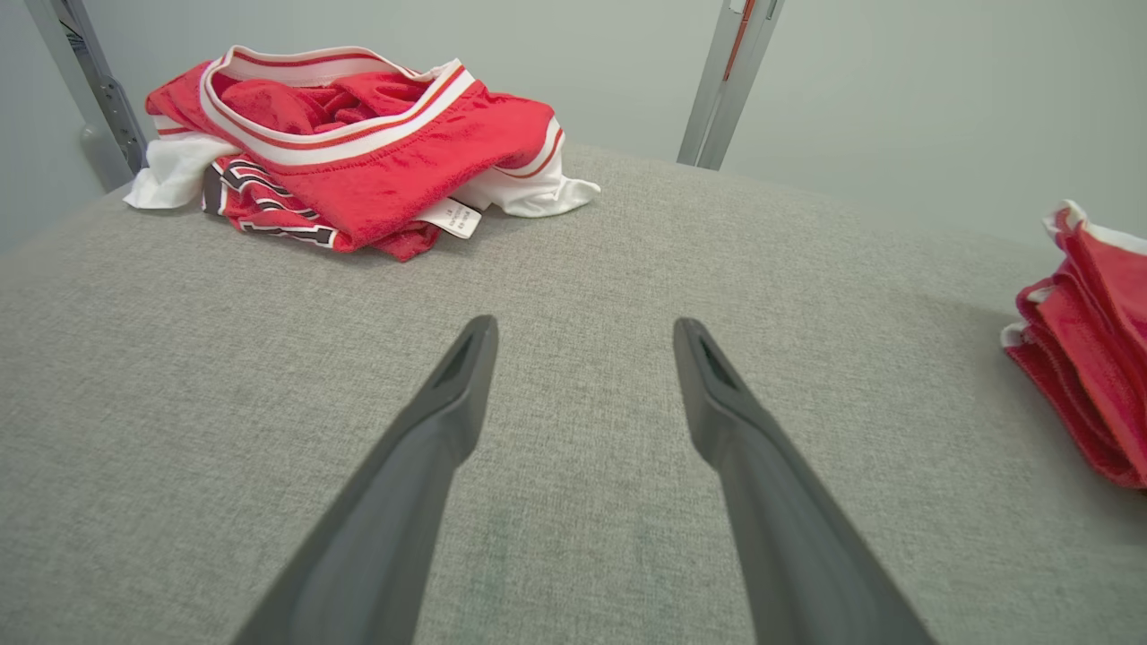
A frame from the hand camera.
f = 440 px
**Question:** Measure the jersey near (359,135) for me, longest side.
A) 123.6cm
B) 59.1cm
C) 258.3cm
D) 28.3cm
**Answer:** D)

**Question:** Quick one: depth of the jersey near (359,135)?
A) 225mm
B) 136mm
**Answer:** A)

